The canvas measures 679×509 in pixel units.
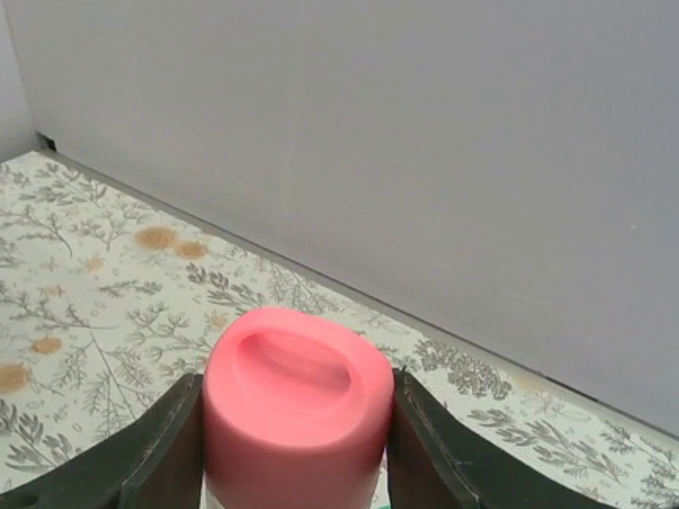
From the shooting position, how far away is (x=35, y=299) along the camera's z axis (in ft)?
1.628

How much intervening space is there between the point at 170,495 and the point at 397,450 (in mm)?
48

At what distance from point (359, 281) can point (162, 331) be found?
187 millimetres

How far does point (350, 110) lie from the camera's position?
0.502 metres

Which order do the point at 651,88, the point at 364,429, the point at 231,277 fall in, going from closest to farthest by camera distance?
the point at 364,429 → the point at 651,88 → the point at 231,277

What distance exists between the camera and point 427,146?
18.95 inches

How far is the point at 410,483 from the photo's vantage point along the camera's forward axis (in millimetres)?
110

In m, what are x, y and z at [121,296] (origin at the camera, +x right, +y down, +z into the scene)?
(-0.184, 0.036, 0.509)

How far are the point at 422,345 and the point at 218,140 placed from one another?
10.77 inches

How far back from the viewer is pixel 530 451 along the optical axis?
0.420 meters

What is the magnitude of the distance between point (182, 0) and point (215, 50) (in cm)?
5.0

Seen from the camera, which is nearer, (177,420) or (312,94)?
(177,420)

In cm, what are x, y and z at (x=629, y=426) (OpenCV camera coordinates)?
(21.1, 12.6, 45.0)

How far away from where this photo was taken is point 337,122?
0.514m

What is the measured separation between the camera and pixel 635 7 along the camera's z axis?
374mm

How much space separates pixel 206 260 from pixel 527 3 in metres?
0.330

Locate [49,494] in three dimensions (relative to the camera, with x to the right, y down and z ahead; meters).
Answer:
(-0.036, 0.030, 0.073)

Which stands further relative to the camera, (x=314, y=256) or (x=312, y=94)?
(x=314, y=256)

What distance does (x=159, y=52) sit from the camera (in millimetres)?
583

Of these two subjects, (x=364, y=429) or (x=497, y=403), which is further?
(x=497, y=403)

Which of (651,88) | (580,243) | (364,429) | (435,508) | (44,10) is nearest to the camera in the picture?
(435,508)

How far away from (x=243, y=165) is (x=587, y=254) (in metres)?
0.312

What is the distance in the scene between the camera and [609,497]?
0.396 m
